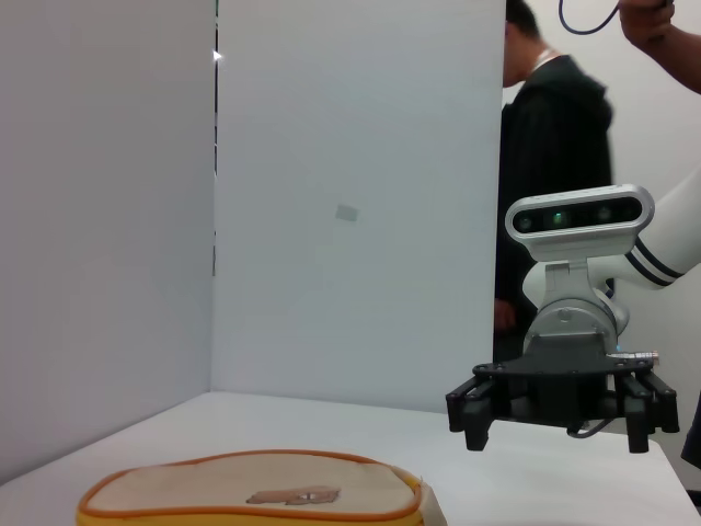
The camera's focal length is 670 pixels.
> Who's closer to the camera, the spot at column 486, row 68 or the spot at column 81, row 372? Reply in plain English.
The spot at column 81, row 372 is in front.
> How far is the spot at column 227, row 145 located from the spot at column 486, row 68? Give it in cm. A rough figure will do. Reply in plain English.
About 38 cm, straight-line.
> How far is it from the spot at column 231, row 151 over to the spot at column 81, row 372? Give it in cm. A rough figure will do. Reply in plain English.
It's about 40 cm.
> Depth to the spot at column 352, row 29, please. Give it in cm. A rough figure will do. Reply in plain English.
Maybe 90 cm.
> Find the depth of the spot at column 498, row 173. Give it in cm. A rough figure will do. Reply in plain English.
About 85 cm.
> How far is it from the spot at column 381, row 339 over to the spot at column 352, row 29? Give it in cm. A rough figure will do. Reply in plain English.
Around 42 cm, point to point.
